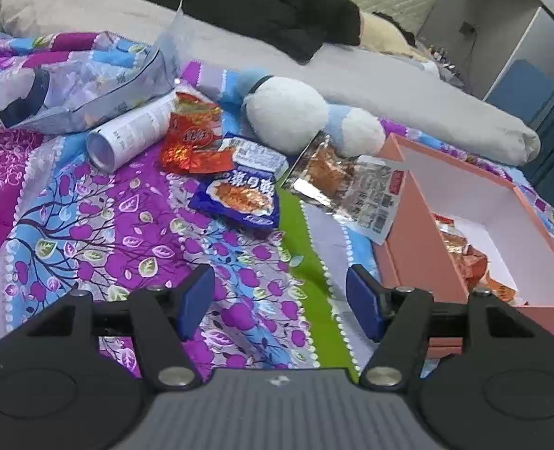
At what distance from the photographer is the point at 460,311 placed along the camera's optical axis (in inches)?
3.62

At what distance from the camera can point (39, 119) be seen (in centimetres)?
34.8

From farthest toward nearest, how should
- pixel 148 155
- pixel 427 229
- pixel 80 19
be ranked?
1. pixel 80 19
2. pixel 148 155
3. pixel 427 229

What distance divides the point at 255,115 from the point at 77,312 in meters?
0.479

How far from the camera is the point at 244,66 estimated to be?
0.622 metres

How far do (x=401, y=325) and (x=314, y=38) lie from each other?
3.109 ft

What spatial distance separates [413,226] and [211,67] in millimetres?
431

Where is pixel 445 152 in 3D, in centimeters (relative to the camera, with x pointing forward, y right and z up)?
(72.1, 38.3, 15.7)

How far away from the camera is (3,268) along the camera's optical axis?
0.225 metres

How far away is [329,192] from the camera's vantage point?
20.28 inches

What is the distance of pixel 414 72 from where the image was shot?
3.283ft

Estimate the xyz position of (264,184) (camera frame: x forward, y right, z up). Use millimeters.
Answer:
(471, -17, 55)

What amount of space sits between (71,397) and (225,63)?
2.102 ft

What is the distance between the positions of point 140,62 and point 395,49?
1032 mm

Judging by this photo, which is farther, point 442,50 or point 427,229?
point 442,50

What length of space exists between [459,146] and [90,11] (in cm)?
95.5

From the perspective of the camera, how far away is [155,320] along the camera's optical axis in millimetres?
84

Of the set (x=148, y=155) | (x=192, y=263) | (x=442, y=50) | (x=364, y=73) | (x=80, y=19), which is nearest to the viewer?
(x=192, y=263)

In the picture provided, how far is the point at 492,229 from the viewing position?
63.8 centimetres

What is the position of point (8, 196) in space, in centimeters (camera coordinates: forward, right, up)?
(29.0, -28.2, 2.1)

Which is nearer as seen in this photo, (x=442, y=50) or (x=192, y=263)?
(x=192, y=263)

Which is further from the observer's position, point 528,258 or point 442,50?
point 442,50

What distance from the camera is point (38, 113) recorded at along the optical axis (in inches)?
14.10
